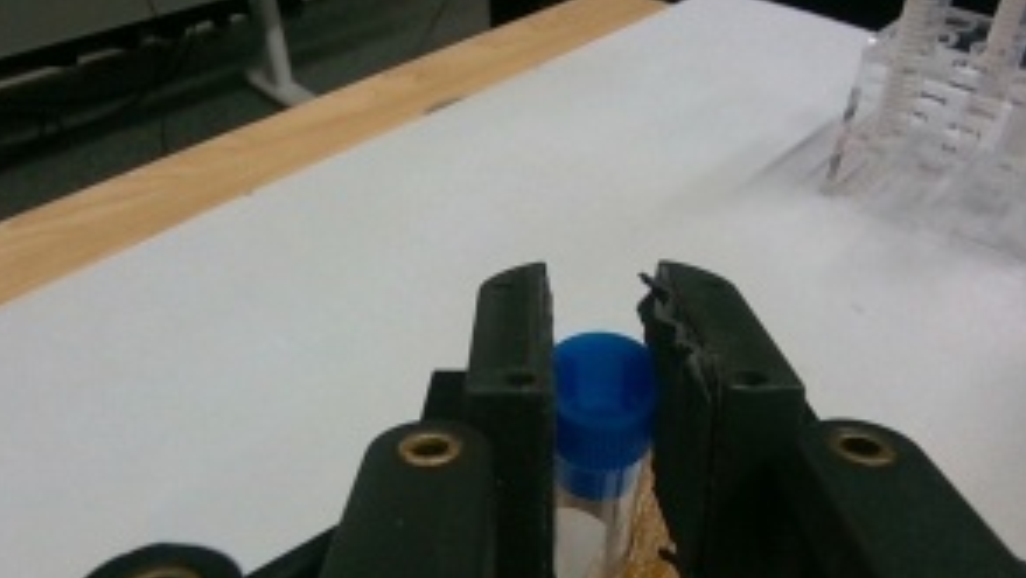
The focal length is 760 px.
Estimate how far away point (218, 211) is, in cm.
34.3
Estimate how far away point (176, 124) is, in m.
1.674
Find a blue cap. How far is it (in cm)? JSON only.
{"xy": [604, 362], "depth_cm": 9.0}
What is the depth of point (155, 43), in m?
1.967
